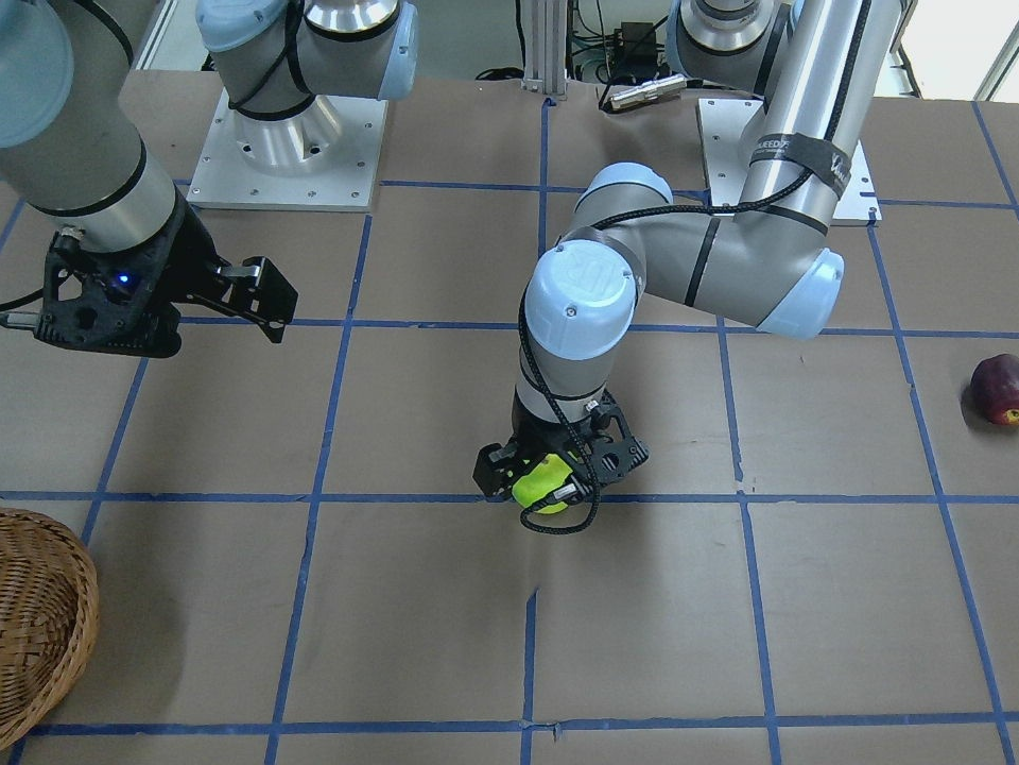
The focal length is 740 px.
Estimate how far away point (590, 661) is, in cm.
76.7
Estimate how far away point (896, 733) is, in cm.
74.4
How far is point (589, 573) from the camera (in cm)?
81.2
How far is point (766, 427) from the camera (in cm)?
91.1
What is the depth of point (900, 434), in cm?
91.5
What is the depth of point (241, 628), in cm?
76.8
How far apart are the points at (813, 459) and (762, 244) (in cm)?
40.7
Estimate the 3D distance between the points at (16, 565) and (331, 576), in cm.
31.9
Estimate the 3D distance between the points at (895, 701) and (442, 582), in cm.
49.0
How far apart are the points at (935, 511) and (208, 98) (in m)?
1.20
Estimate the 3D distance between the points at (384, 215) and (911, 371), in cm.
74.9
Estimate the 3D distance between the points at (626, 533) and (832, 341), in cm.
39.1
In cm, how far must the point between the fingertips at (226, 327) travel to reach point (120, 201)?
21.5
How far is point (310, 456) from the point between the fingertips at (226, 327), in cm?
25.6
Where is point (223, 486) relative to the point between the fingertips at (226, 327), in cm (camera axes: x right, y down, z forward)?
-10.0, 16.4, 19.4
